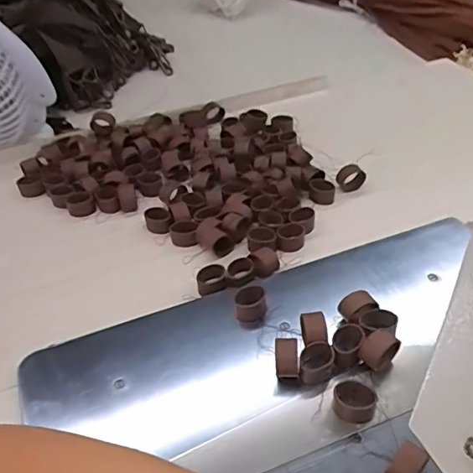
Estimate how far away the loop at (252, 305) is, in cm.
46.0
